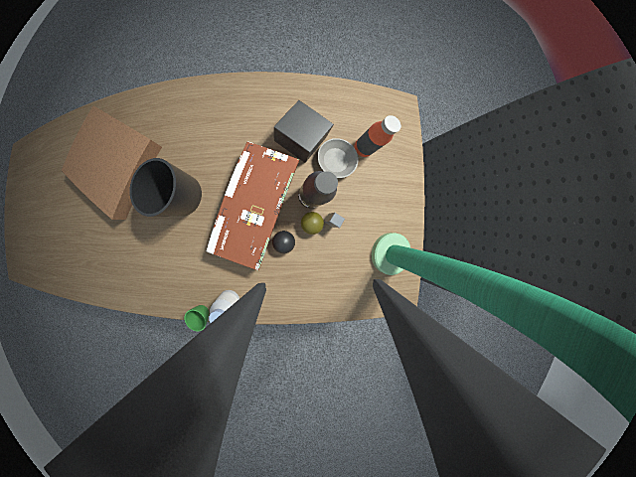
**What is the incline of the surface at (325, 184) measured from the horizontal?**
0 deg

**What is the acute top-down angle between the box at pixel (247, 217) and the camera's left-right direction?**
70 deg

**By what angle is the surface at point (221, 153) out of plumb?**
90 deg

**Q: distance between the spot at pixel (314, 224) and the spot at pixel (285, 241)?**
6.0 cm

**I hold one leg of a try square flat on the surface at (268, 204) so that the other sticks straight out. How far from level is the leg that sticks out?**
90 deg

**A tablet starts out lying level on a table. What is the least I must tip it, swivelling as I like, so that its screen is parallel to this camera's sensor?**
11 deg

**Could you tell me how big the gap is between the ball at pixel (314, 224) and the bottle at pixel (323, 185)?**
0.8 cm

